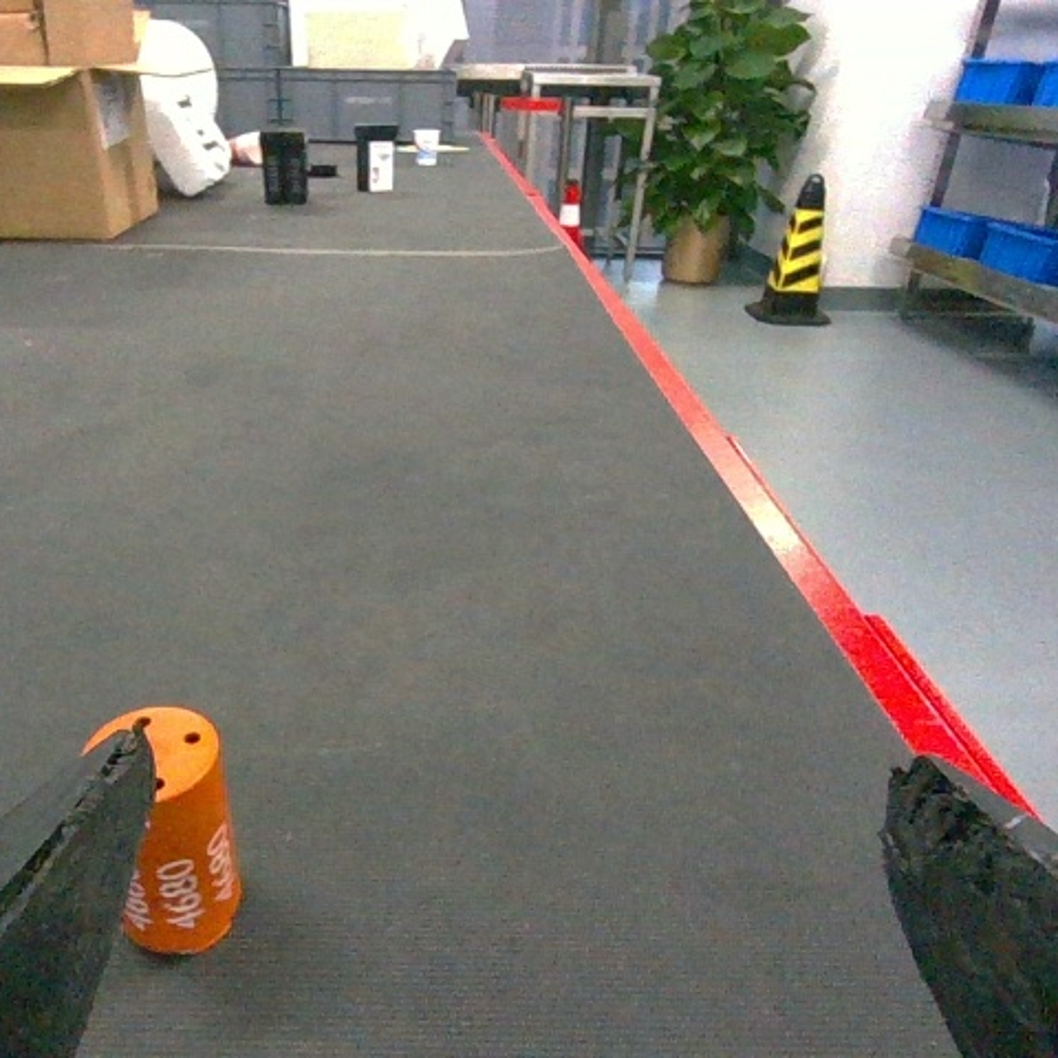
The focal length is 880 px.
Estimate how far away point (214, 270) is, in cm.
125.3
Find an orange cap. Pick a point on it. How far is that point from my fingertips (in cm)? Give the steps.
Where the fingertips would meet: pixel (485, 750), depth ≈ 10.1 cm
Orange cap: pixel (177, 836), depth ≈ 28.2 cm
Ahead = object depth - fingertip depth = 28.2 - 10.1 = 18.1 cm
Right of the fingertips ≈ -8.3 cm
Down from the fingertips ≈ 6.9 cm
Distance = √(ahead² + right² + down²) = √(18.1² + (-8.3)² + 6.9²) = 21.1 cm
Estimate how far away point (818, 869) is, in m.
0.351
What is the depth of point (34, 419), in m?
0.759
